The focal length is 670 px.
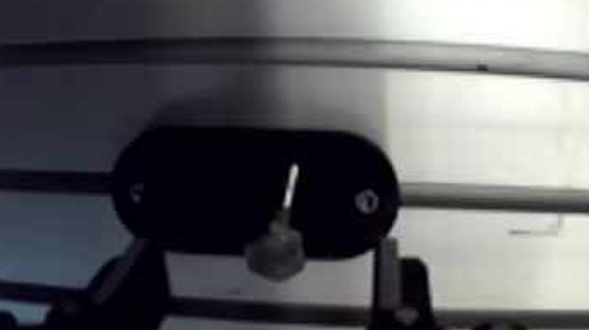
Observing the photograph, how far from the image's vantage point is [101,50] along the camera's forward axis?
23.8cm

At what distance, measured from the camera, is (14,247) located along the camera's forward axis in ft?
0.854

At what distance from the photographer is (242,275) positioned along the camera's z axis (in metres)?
0.250

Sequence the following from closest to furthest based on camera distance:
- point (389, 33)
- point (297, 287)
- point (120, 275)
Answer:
point (120, 275)
point (389, 33)
point (297, 287)

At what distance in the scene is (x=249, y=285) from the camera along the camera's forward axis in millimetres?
251

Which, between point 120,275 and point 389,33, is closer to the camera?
point 120,275

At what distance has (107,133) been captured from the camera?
24.2 cm

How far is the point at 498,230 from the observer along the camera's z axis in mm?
234

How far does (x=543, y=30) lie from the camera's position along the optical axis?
21.3cm

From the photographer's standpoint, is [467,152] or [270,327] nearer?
[467,152]

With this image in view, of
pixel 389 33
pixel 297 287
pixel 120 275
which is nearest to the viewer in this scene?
pixel 120 275

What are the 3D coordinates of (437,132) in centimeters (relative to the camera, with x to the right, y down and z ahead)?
(5.0, -1.2, 22.7)

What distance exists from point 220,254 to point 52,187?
2.99 inches

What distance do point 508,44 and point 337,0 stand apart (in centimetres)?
6.0

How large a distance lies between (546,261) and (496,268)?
20 mm

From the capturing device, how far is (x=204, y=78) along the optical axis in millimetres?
233

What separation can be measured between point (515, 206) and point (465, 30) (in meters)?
0.068

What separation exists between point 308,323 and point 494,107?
4.34 inches

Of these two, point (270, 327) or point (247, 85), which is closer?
point (247, 85)

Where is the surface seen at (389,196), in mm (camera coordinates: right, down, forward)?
(33, 11, 227)

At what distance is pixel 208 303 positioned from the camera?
0.847 ft

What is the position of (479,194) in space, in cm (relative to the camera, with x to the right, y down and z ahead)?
(6.7, 1.1, 23.4)

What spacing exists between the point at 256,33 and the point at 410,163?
0.231 ft
